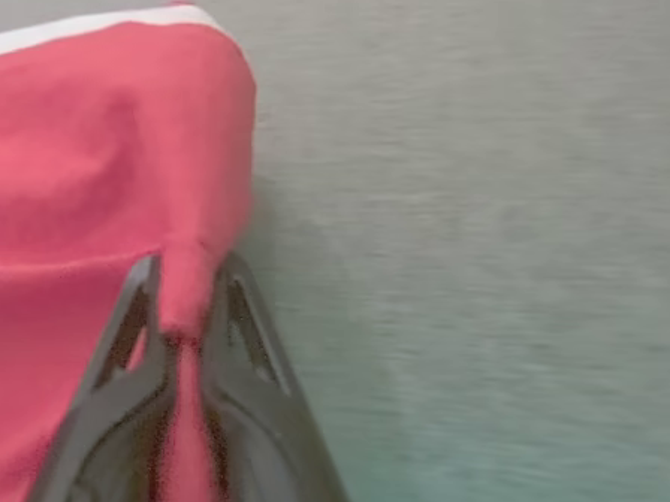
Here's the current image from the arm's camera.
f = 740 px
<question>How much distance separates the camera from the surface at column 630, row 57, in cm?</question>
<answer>Depth: 21.3 cm.</answer>
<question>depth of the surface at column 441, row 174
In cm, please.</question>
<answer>I'd say 18.5 cm.</answer>
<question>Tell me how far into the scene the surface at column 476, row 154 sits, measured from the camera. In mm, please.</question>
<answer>Looks like 189 mm.</answer>
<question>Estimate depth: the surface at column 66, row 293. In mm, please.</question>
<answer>About 111 mm from the camera.</answer>
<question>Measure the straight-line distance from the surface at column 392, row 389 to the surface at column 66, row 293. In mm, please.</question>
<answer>Roughly 66 mm.</answer>
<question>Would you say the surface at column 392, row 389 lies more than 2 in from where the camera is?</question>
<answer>yes</answer>
